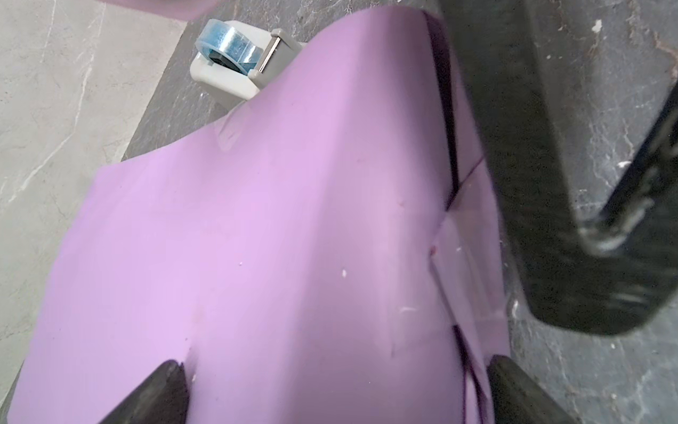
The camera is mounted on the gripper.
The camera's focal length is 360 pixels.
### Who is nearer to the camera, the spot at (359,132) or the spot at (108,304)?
Looks like the spot at (359,132).

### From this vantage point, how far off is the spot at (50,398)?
About 152 millimetres from the camera.

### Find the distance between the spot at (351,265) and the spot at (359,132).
About 32 millimetres.

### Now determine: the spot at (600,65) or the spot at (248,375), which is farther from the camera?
the spot at (600,65)

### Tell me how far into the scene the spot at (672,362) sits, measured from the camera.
Approximately 101 millimetres.

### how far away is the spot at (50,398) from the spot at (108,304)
About 44 millimetres.

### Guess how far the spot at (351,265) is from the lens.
90 millimetres.

